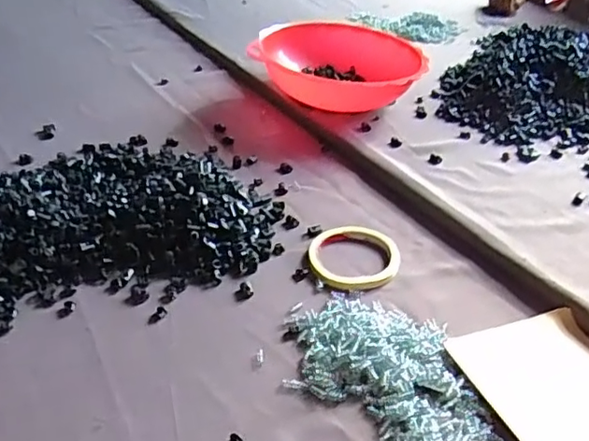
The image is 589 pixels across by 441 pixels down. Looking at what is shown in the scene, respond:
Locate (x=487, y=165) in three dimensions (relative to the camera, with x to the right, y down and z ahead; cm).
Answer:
(25.8, -7.3, 77.4)

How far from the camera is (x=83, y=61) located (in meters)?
0.989

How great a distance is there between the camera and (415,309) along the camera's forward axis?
56.7cm

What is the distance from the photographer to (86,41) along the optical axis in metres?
1.065

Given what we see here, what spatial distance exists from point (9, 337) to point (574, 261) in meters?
0.546

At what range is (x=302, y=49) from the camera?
3.214 feet

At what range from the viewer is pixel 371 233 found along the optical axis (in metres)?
0.632

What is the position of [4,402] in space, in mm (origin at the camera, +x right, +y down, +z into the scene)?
(-214, 134, 428)

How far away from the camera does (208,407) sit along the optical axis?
0.440m

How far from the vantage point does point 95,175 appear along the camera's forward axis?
2.193ft

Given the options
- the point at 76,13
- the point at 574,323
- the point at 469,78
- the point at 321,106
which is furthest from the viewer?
the point at 76,13

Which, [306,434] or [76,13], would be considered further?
[76,13]

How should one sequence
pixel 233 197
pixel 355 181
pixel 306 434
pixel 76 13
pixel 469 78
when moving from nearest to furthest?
1. pixel 306 434
2. pixel 233 197
3. pixel 355 181
4. pixel 469 78
5. pixel 76 13

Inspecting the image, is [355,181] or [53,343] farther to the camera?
[355,181]

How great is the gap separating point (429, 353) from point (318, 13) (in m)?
0.977

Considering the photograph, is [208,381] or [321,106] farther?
[321,106]

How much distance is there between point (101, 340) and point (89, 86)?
550 mm

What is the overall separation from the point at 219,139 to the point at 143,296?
32.5 centimetres

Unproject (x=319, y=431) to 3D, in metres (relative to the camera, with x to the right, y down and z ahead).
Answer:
(0.018, 0.157, 0.433)

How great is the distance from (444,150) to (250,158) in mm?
263

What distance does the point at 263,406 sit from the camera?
1.457ft

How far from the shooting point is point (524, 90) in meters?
0.912

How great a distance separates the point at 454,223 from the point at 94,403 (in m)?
0.416
